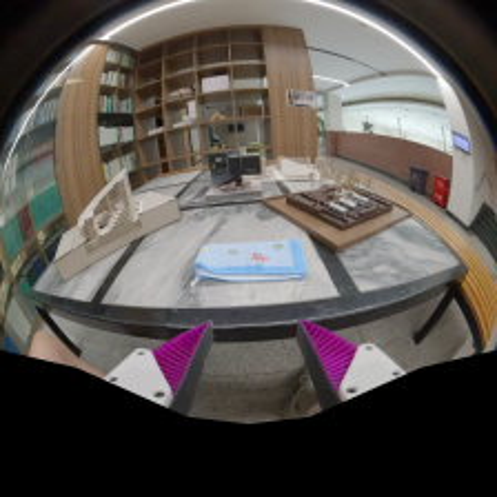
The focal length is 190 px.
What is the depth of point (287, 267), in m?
0.418
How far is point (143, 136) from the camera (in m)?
2.394
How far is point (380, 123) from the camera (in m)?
3.951
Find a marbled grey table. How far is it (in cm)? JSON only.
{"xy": [167, 271], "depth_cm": 45.4}
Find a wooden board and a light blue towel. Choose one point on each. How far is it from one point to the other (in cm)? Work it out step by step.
Wooden board: at (342, 238), depth: about 51.5 cm
Light blue towel: at (251, 260), depth: about 44.5 cm
Gap across the image: about 27.0 cm
Depth gap = 51.5 - 44.5 = 7.0 cm
Total distance = sqrt(gap across the image^2 + depth gap^2) = sqrt(27.0^2 + 7.0^2) = 27.9 cm
